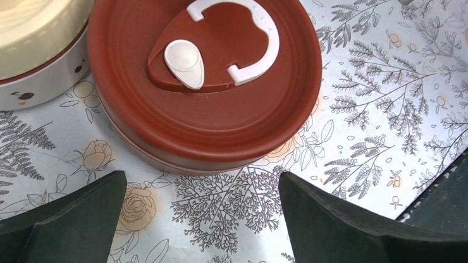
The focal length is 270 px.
Input: From fingertips to the cream-lidded bowl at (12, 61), what's the distance? Give it in cm. Number only.
Output: 10.3
Input: How far do I shift left or right to line up with the red lid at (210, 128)? Give it in cm.
Output: right 0.4
Input: How far back from the lens is the red lid? Give it in cm. Number only.
Output: 11.9
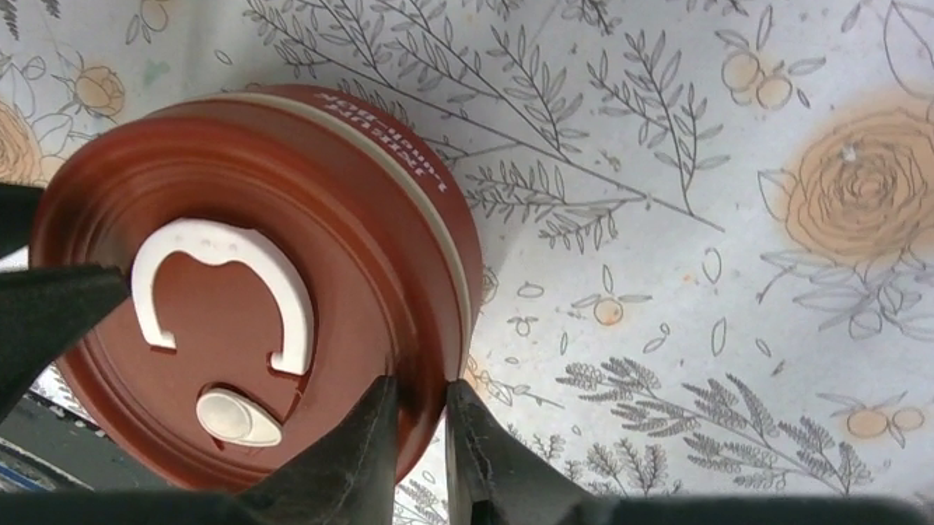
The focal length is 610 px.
Input: From fingertips to the white C-shaped handle at (210, 240), what's the distance? Give it in cm. Number only.
Output: 6.1
Input: How far do I shift left or right to line up with the red-lidded bowl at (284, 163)? Give it in cm.
Output: left 2.9
Input: How far back from the lens is the red-lidded bowl? Give it in cm. Number only.
Output: 12.8
